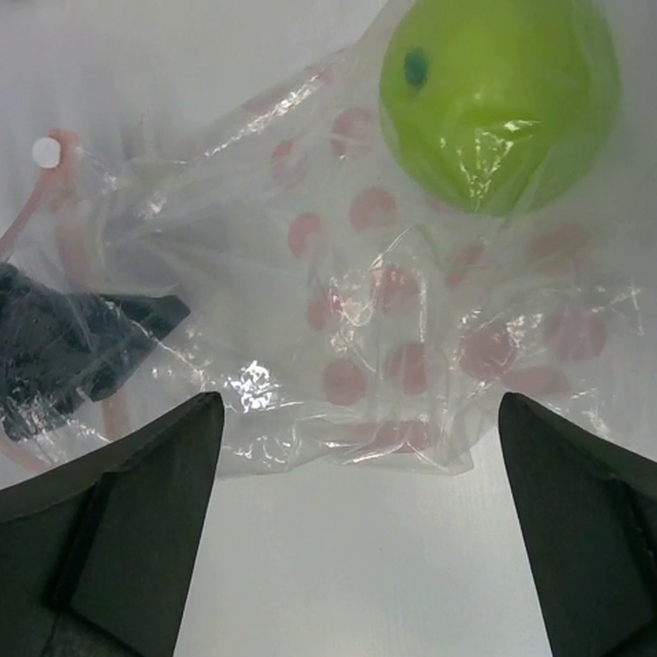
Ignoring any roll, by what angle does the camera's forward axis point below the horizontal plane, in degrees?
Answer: 57°.
